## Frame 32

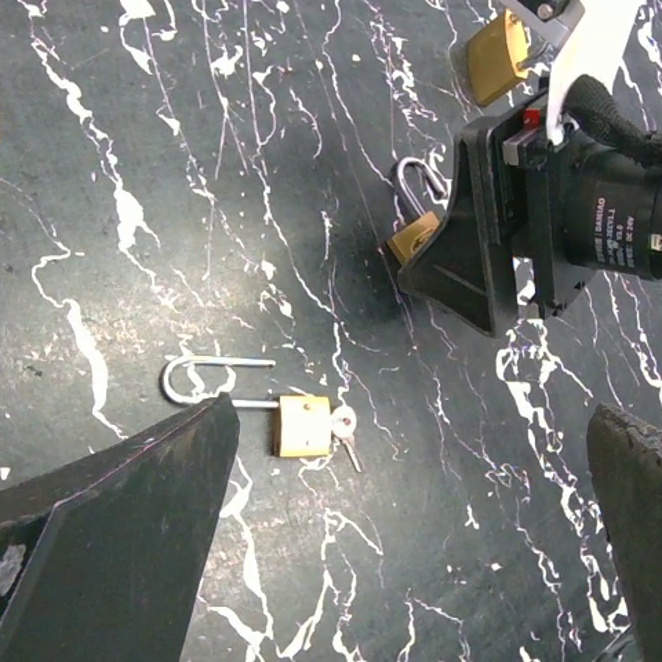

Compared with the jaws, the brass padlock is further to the right in the image.
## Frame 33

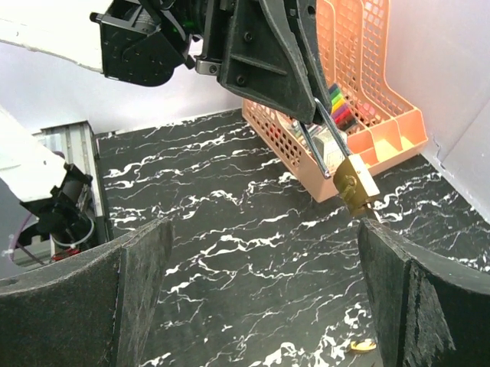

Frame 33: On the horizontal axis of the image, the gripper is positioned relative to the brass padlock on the left.
